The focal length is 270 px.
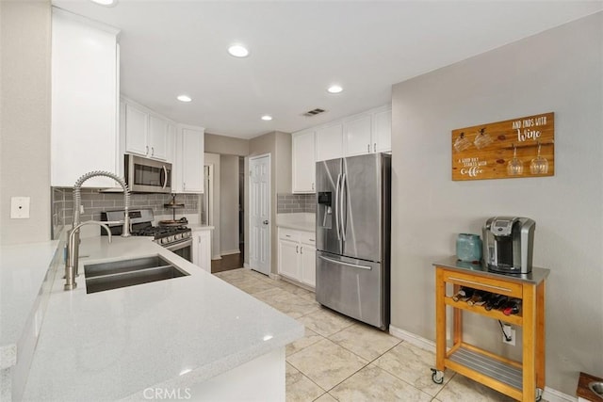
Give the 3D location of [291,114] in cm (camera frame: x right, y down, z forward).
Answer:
(-13, -110, 350)

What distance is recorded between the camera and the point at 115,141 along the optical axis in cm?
179

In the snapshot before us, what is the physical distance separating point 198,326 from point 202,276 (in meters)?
0.59

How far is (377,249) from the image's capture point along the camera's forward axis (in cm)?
264

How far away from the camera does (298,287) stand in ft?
13.2

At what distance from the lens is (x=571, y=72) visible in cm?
169

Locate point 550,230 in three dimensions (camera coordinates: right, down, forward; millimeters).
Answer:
(1586, 186, 1749)

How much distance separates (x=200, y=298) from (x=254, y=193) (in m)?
3.79

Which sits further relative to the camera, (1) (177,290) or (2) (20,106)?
(2) (20,106)

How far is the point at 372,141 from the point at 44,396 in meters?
3.24

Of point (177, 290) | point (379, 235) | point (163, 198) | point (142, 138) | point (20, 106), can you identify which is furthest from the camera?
point (163, 198)

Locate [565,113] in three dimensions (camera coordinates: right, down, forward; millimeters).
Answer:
(1633, -541, 1698)

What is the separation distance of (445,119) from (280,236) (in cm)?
285

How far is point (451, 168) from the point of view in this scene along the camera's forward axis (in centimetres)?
219

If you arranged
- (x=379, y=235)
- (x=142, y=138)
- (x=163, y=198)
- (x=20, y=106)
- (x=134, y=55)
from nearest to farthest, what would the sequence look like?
(x=20, y=106)
(x=134, y=55)
(x=379, y=235)
(x=142, y=138)
(x=163, y=198)

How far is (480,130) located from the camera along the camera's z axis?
2029 mm

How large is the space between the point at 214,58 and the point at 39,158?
1.29 m

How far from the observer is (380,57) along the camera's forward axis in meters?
2.10

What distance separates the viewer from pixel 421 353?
230 centimetres

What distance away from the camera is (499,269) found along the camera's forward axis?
171cm

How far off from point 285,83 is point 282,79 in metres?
0.09

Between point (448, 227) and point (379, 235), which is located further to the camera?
point (379, 235)

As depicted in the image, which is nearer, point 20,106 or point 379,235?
point 20,106
